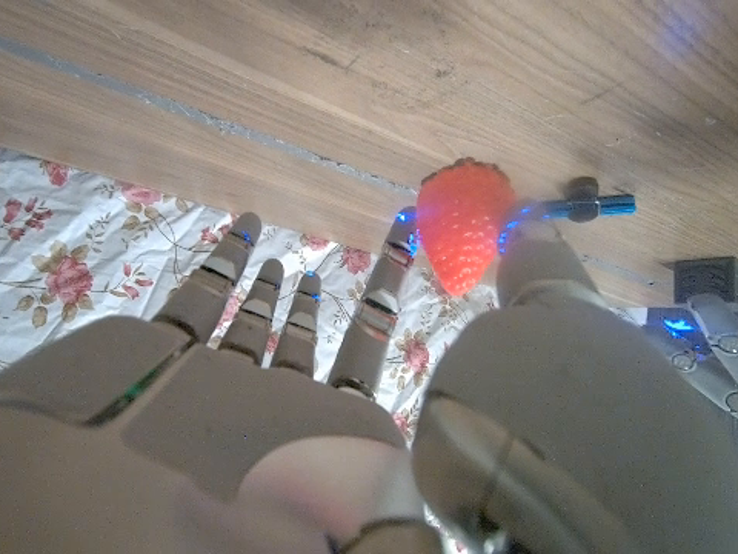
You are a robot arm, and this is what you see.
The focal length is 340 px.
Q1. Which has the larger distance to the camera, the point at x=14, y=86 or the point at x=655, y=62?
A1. The more distant is the point at x=14, y=86.

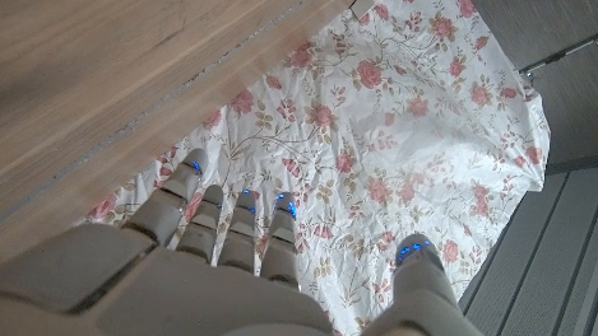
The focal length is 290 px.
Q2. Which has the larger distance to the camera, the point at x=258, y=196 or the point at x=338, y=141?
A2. The more distant is the point at x=338, y=141.

